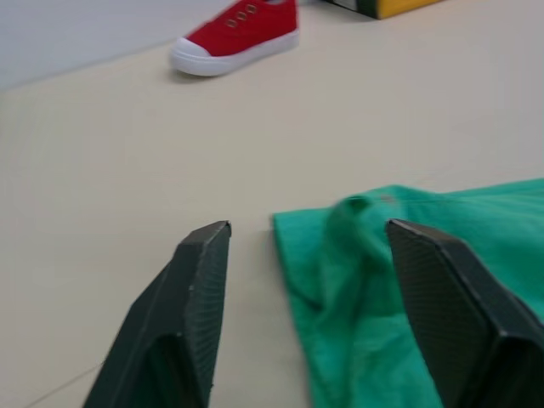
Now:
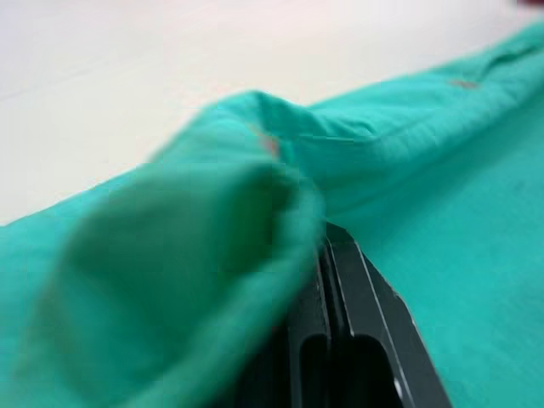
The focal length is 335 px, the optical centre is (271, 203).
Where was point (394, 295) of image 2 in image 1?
on the gripper
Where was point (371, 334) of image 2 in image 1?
on the gripper
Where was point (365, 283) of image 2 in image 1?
on the gripper
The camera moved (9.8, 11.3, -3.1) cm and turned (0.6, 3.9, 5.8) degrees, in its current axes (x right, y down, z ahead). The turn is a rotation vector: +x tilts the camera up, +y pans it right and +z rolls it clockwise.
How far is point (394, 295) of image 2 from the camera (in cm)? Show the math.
Same point in image 1: it moves with the camera, so can't triangulate
Estimated depth ≈ 6.5 cm
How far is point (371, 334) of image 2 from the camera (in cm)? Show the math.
Same point in image 1: it moves with the camera, so can't triangulate
Estimated depth ≈ 5.7 cm
